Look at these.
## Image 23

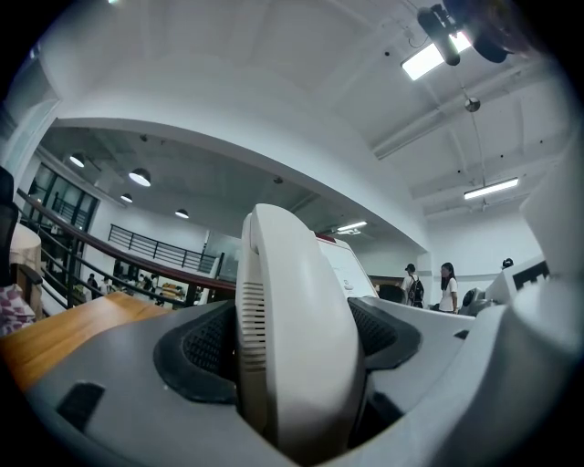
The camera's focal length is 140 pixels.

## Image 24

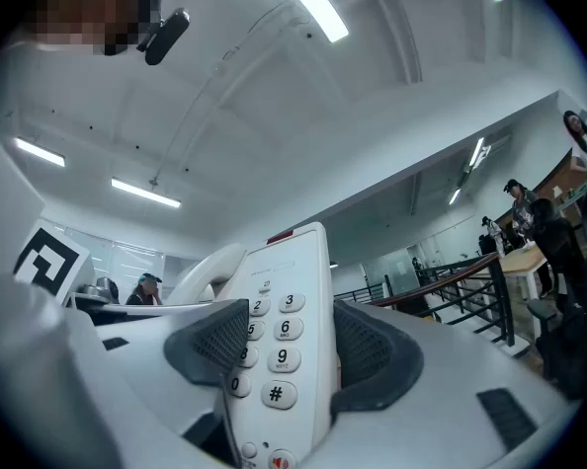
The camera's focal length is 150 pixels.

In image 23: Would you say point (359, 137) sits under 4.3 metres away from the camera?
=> Yes.
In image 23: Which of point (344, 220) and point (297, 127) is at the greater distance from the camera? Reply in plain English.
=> Point (344, 220) is further.
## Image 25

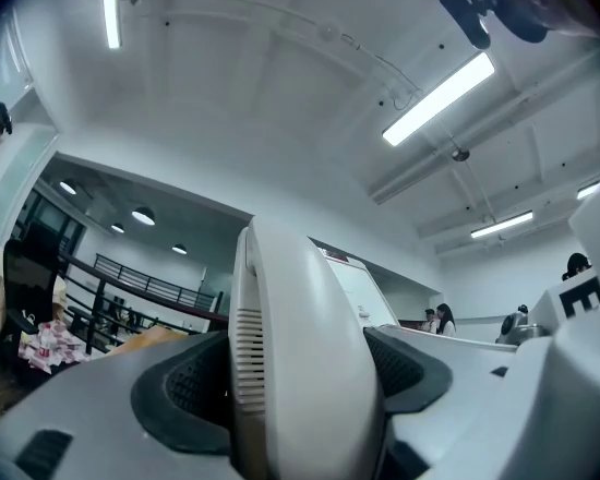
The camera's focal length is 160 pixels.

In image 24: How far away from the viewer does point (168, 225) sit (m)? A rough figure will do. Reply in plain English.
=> That's 3.0 metres.
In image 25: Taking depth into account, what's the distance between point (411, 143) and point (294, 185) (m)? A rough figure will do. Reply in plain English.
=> The distance is about 2.0 metres.
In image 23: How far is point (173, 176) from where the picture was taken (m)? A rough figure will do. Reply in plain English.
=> 4.0 metres from the camera.
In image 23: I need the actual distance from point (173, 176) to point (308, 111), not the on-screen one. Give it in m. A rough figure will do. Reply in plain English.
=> Somewhere around 5.2 metres.
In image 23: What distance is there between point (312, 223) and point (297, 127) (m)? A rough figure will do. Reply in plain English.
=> It comes to 4.9 metres.
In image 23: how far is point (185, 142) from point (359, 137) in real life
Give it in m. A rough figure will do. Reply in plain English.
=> Best guess: 2.6 metres.
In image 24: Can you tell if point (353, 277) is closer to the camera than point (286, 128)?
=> No.
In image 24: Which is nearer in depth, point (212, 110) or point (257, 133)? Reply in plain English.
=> That's point (212, 110).
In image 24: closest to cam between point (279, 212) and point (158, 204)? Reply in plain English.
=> The closer one is point (279, 212).
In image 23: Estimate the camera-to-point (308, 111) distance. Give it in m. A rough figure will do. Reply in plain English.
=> Somewhere near 1.6 metres.
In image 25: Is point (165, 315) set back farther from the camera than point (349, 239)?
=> Yes.
